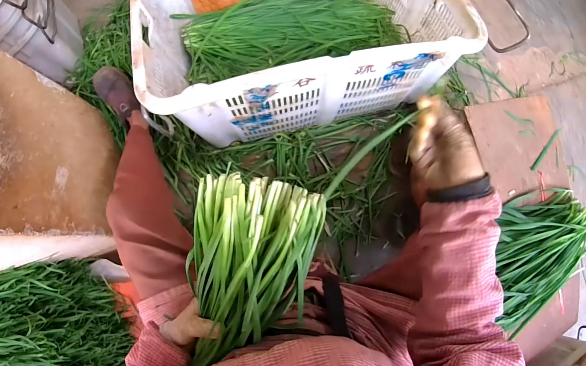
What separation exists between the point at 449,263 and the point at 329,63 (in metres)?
0.349

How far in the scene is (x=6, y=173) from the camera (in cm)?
30.4

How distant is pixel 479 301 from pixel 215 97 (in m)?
0.457

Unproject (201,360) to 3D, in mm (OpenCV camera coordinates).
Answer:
(-98, 200, 290)

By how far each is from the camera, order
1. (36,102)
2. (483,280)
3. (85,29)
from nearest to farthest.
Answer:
(483,280), (36,102), (85,29)

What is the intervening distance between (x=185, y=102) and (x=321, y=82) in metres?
0.244

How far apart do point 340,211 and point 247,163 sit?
278 mm

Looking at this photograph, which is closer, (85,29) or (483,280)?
(483,280)

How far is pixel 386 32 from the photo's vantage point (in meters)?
0.747

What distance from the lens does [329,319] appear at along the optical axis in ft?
1.222

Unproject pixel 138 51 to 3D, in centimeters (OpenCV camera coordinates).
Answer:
(-26.9, -24.5, 46.3)

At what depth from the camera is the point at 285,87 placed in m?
0.517

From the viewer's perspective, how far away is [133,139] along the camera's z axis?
653 millimetres

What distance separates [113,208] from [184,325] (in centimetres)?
24.9

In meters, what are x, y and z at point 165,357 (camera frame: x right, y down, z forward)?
(-0.148, 0.210, 0.298)

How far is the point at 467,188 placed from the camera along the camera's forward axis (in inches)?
10.40

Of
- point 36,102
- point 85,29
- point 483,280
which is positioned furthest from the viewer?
point 85,29

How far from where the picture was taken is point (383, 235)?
31.59 inches

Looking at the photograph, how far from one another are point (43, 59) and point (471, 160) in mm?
1063

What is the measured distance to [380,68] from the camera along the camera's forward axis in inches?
20.59

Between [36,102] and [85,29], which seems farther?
[85,29]

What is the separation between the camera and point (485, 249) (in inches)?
10.28
